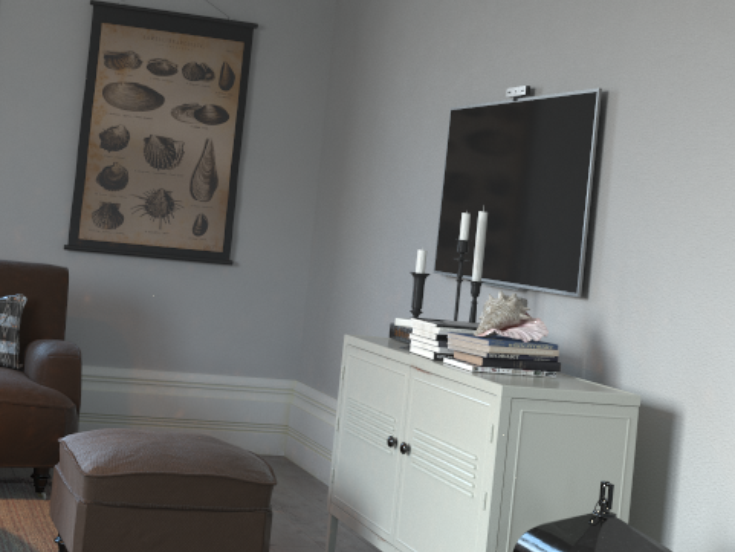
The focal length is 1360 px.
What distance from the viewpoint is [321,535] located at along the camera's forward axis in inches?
192

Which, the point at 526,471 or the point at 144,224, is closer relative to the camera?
the point at 526,471

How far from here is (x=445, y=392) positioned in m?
3.62

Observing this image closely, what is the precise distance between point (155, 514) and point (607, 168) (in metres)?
1.61

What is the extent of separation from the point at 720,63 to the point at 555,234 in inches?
33.2

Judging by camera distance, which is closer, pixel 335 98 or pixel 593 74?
pixel 593 74

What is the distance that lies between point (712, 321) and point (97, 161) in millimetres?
3396

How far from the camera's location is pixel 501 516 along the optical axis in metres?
3.33

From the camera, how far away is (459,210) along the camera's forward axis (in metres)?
4.81

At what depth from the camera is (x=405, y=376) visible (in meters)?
3.88

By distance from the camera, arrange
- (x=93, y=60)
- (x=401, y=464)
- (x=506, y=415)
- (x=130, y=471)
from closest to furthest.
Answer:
(x=506, y=415) < (x=130, y=471) < (x=401, y=464) < (x=93, y=60)

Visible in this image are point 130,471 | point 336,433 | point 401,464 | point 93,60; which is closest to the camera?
point 130,471

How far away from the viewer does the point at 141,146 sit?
20.1ft

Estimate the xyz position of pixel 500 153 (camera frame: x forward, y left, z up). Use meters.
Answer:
(4.53, -0.44, 0.41)

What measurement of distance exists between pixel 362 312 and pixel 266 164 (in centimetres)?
104

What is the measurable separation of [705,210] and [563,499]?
810mm

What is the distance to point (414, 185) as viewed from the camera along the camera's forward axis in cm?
531

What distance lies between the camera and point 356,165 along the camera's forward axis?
5964mm

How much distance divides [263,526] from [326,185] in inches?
112

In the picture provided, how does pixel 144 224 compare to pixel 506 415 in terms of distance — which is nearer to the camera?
pixel 506 415

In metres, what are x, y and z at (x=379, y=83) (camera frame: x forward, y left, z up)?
(5.78, -0.05, 0.82)

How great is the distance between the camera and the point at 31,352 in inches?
204

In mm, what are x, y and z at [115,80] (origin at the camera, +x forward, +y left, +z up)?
(6048, 1143, 887)
